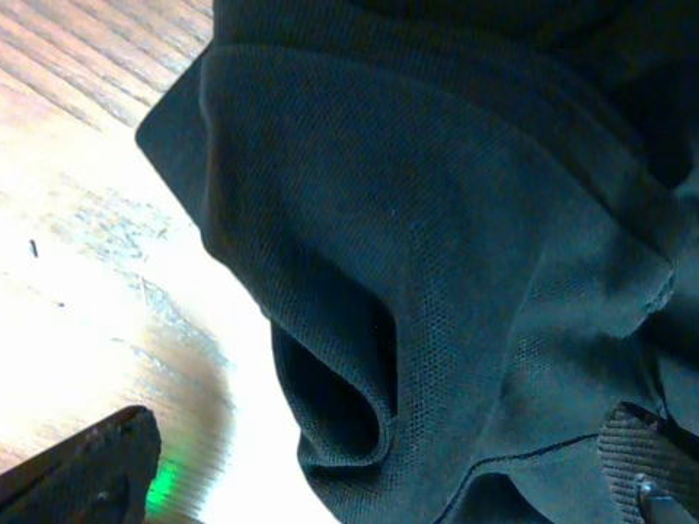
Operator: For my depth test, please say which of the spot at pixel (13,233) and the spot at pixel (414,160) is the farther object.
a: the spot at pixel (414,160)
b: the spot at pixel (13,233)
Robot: b
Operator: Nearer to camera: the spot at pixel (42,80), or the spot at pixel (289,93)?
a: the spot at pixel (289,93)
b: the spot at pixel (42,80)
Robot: a
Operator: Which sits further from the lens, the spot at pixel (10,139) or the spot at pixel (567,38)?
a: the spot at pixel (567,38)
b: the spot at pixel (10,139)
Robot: b
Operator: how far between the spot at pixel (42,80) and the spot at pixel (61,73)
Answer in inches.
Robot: 0.3 inches
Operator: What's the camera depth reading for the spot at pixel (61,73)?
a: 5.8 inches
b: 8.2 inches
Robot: a
